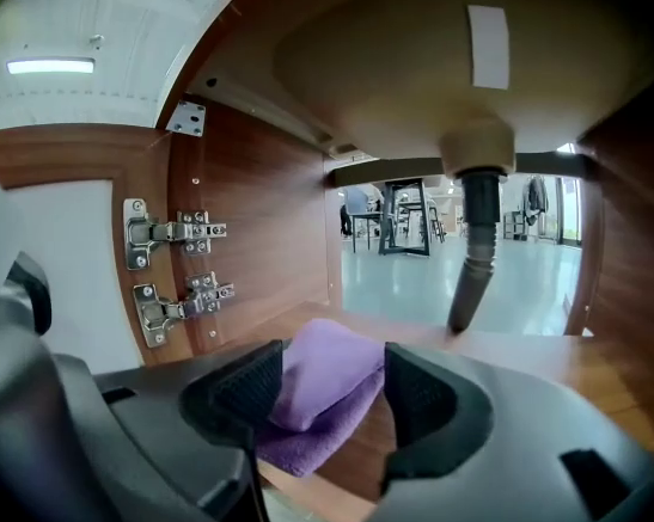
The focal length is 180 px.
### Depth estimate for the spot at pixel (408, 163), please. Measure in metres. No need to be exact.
around 0.31 meters

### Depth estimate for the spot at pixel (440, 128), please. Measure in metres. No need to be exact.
around 0.13 meters

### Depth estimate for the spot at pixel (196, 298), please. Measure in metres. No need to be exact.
around 0.17 meters

